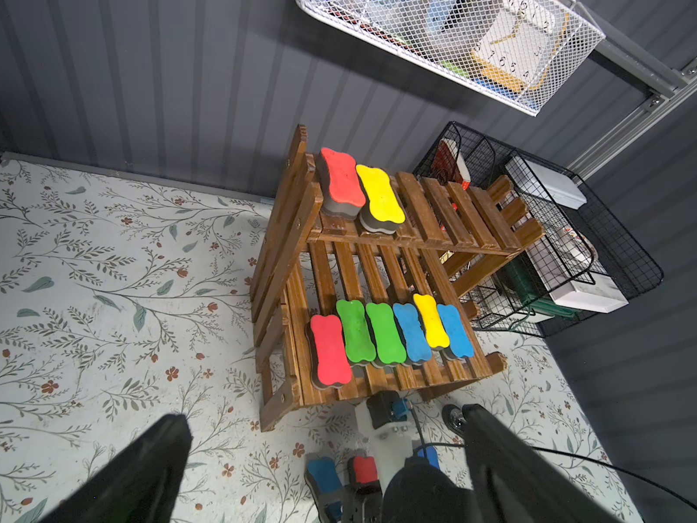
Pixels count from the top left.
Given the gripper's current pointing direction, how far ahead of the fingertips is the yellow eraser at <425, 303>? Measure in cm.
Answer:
26.1
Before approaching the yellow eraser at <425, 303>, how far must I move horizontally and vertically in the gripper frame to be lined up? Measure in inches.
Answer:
right: 5.4 and down: 5.3
